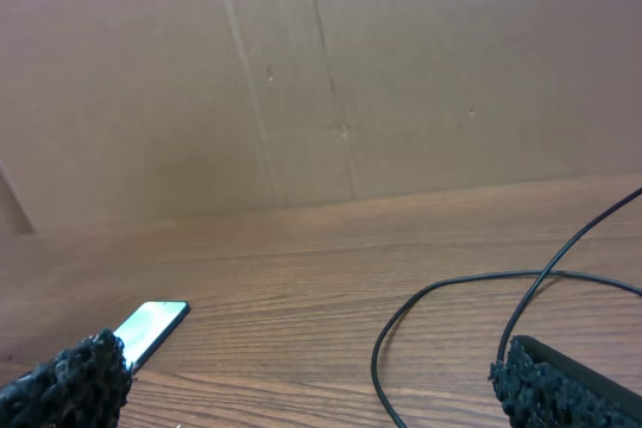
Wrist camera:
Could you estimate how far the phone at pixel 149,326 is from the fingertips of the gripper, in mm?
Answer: ~415 millimetres
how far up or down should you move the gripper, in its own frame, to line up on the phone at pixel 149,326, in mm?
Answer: 234 millimetres down
